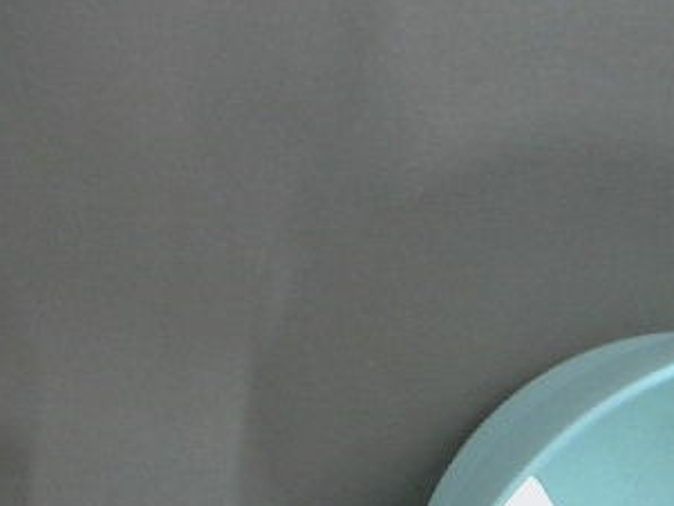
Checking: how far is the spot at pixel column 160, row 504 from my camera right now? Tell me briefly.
Close to 185 mm.
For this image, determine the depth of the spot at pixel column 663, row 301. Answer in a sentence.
The camera is 194 mm from the spot at pixel column 663, row 301.
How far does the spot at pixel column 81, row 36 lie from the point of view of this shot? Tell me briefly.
Somewhere near 169 mm.
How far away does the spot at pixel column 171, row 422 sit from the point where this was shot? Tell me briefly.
183 mm or so.
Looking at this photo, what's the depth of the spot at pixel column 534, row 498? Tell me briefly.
Around 190 mm.
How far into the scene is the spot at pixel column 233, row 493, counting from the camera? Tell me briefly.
Somewhere near 186 mm.
